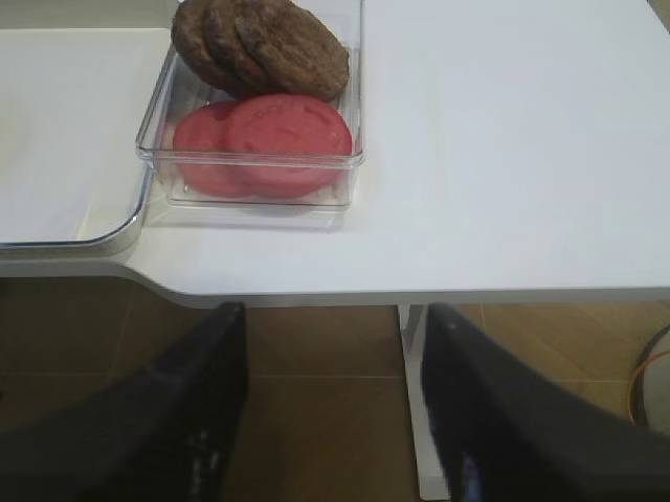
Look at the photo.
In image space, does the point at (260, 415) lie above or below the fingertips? below
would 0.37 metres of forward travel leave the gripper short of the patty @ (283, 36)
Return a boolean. false
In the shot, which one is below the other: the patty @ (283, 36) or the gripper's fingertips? the gripper's fingertips
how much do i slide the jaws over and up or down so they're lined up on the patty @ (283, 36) left: 0.037 metres and up: 0.065 metres
